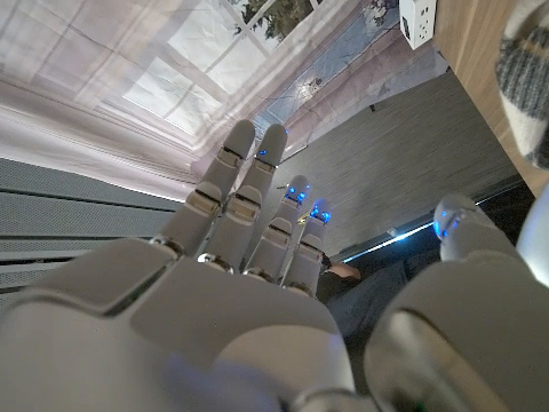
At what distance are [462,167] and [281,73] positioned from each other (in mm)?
1120

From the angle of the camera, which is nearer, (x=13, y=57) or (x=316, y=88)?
(x=13, y=57)

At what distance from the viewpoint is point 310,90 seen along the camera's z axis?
809 mm

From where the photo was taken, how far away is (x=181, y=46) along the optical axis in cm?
51.9

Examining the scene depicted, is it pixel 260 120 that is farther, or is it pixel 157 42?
pixel 260 120

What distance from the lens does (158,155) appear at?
2.395 ft

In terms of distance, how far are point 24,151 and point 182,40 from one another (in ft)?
1.330

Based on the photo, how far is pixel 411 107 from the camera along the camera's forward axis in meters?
1.500

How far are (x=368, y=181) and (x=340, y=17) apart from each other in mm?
1046

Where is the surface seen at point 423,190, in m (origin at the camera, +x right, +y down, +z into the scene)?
(0.809, -0.076, 1.374)

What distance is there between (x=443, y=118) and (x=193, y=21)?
1.405 meters

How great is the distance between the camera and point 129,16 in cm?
43.5

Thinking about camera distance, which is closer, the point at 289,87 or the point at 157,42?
the point at 157,42

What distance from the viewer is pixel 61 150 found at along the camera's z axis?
59.0 cm

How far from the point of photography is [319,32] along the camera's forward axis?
64.6 cm

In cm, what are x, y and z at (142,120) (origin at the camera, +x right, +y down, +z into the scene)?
(-31.8, -18.9, 62.3)

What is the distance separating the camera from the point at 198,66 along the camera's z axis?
568 mm

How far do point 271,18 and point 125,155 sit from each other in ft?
1.563

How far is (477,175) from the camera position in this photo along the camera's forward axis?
125.0 cm

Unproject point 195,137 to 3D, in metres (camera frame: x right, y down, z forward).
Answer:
(-0.229, -0.180, 0.742)

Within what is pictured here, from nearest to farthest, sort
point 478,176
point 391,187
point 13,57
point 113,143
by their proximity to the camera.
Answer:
point 13,57
point 113,143
point 478,176
point 391,187

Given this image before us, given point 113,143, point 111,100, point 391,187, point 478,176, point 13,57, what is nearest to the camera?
point 13,57

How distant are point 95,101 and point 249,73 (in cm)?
34.5
